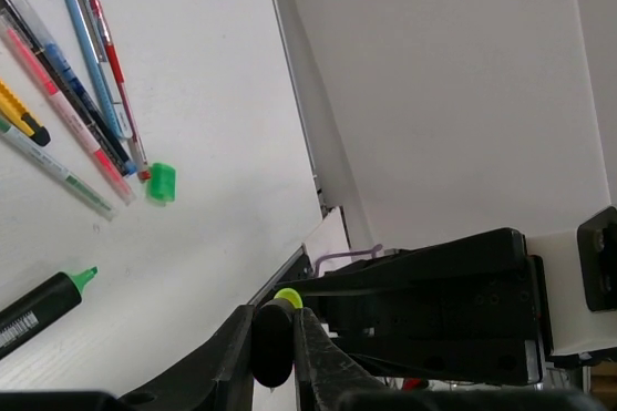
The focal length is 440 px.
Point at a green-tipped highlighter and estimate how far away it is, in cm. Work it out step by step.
Location: (38, 309)
Opposite edges: (23, 297), (44, 328)
Span in the image = √((44 − 23)² + (328 − 297)²) = 37 px
Actual span ≈ 2.4 cm
Depth = focal length × actual span / span in the image = 440 × 2.4 / 37 = 28.5 cm
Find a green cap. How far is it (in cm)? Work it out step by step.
Location: (161, 185)
Opposite edges: (160, 201), (163, 163)
Span in the image = √((163 − 160)² + (201 − 163)²) = 38 px
Actual span ≈ 3.6 cm
Depth = focal length × actual span / span in the image = 440 × 3.6 / 38 = 41.7 cm
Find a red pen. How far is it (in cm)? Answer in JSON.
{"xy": [136, 146], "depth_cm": 38.3}
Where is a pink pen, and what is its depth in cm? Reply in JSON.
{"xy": [16, 43], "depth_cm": 29.1}
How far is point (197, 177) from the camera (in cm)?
47.0
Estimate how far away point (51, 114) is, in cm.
31.7
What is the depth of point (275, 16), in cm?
67.7
